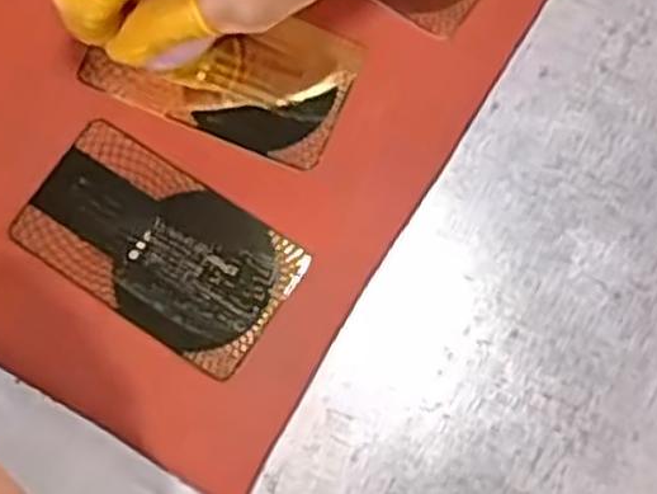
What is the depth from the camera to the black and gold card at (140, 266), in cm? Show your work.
Edges: (50, 172), (269, 322)
Actual size across the view ~ 8.4 cm
Size in pixels = sqrt((269 - 50)**2 + (322 - 172)**2) = 265 px
Focal length ~ 950 px
Distance = focal length * actual size / size in pixels = 950 * 8.4 / 265 = 30.1 cm
